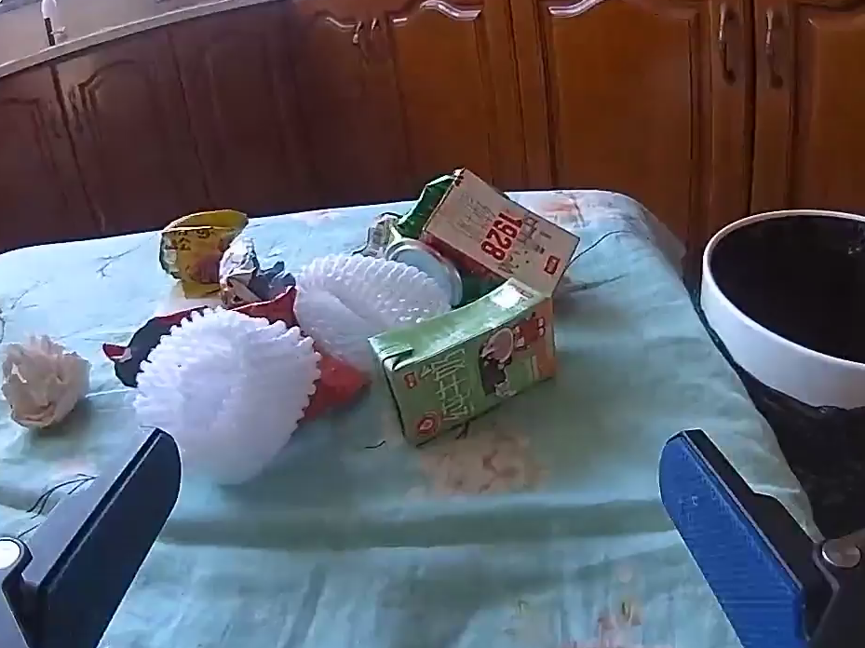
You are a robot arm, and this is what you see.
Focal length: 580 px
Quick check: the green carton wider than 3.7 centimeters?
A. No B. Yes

B

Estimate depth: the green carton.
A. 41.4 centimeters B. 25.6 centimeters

B

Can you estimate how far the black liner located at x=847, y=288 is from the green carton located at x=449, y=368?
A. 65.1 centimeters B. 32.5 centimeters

B

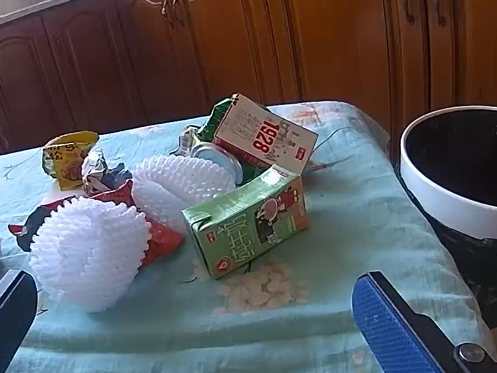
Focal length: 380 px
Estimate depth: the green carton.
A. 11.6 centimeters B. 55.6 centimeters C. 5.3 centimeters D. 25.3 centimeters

D

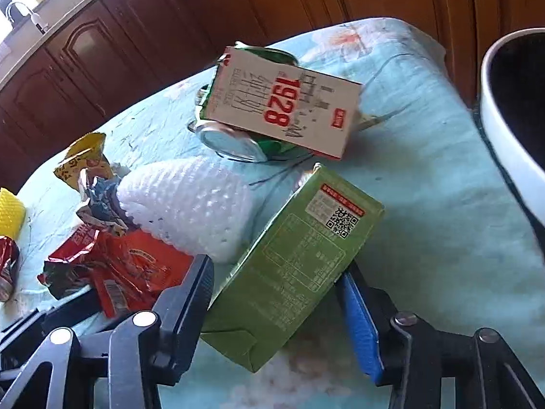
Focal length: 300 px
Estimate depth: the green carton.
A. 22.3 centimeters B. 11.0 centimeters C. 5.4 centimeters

B

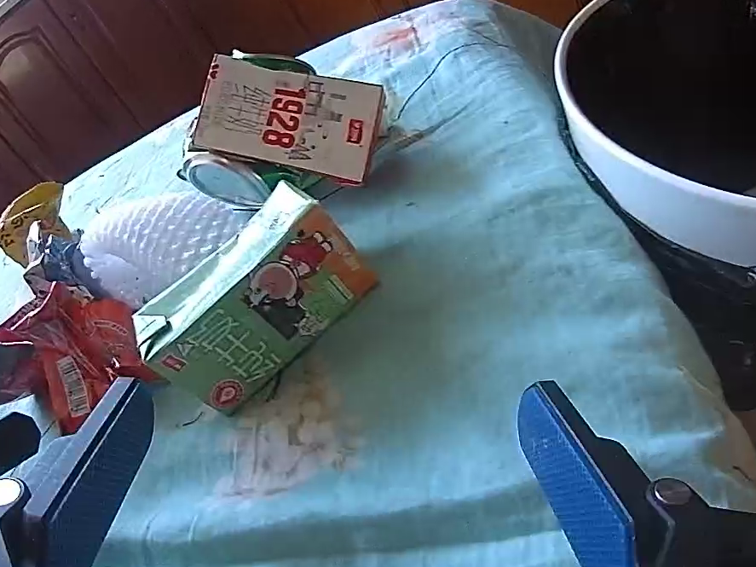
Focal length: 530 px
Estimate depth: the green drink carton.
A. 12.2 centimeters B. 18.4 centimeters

B

